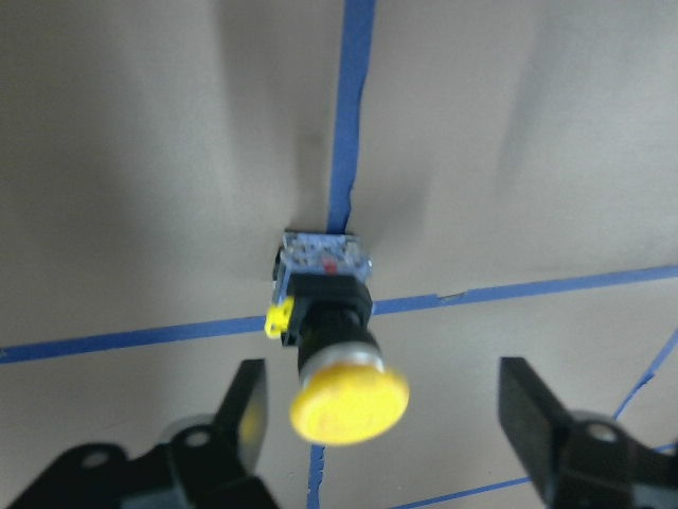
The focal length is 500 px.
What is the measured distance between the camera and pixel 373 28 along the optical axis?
154 mm

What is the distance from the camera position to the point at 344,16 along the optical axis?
150 millimetres

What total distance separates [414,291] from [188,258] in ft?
0.346

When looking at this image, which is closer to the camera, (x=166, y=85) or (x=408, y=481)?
(x=166, y=85)

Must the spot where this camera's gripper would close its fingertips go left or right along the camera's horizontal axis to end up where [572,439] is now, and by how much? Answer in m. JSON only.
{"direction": "right", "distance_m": 0.035}

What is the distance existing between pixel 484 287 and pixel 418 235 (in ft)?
0.184

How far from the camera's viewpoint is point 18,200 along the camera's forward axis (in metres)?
0.163

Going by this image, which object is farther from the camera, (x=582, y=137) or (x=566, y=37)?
(x=582, y=137)

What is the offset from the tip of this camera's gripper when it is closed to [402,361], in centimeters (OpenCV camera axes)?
(1.9, 2.1, 11.3)

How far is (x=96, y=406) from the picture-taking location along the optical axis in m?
0.237

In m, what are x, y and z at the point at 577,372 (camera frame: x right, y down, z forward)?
(0.153, 0.080, 0.328)

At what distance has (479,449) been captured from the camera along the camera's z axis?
36.7 centimetres

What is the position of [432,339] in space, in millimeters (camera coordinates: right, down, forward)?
(46, 47, 266)

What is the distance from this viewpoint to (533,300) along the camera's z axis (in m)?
0.265

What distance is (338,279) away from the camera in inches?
7.11

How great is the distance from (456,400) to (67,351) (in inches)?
8.67

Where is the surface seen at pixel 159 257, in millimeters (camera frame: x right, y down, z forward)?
(-72, 2, 190)

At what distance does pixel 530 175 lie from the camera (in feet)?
0.684

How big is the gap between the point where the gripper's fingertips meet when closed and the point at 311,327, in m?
0.028

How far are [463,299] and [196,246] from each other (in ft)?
0.437

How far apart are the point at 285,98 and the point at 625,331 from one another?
0.264 meters

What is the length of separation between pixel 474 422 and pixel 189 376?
199 millimetres

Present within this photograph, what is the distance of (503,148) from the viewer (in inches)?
7.72

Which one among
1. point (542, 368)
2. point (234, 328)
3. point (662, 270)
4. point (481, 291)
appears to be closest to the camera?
point (234, 328)

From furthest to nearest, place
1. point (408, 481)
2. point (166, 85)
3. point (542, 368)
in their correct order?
point (408, 481)
point (542, 368)
point (166, 85)

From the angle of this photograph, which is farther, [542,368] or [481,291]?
[542,368]

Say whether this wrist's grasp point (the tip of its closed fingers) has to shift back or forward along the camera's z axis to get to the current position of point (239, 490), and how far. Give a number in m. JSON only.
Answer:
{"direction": "back", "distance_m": 0.079}
